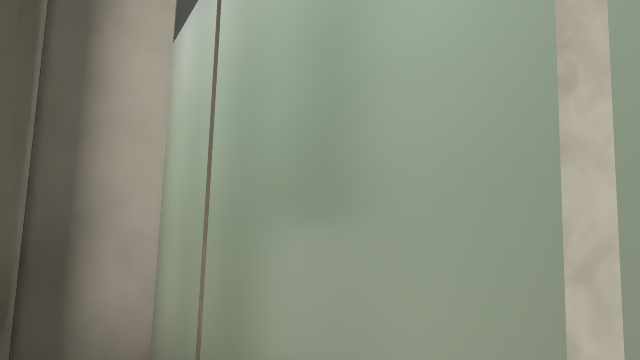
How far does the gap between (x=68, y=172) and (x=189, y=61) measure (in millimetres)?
733

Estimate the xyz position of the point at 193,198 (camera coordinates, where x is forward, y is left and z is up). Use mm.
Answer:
(1846, 450, -66)

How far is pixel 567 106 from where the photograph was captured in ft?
1.625

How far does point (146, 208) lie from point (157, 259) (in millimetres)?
240

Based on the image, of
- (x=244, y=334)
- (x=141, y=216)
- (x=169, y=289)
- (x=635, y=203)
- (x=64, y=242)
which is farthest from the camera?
(x=141, y=216)

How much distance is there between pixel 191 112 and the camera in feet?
6.578

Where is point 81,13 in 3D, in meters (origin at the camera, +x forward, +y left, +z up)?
(2.356, 1.084, 0.757)

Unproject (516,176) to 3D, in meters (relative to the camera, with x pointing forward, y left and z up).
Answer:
(0.543, -0.206, 0.004)

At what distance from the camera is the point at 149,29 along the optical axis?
2.488 meters

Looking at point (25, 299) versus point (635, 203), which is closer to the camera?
point (635, 203)

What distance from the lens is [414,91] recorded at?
718 mm

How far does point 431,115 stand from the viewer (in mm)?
679

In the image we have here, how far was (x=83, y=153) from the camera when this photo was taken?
2296 millimetres

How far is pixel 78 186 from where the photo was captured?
227.3 centimetres

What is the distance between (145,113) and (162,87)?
154 mm

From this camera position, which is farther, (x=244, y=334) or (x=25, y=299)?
(x=25, y=299)

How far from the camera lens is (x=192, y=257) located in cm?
178.1

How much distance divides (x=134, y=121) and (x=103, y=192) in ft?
1.170

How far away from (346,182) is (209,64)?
1.115 m

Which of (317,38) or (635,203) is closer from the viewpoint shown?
(635,203)

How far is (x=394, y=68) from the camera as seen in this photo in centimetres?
76.7

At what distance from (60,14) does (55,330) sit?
1378 millimetres

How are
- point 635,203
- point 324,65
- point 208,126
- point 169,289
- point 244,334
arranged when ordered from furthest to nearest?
point 169,289 > point 208,126 > point 244,334 > point 324,65 > point 635,203
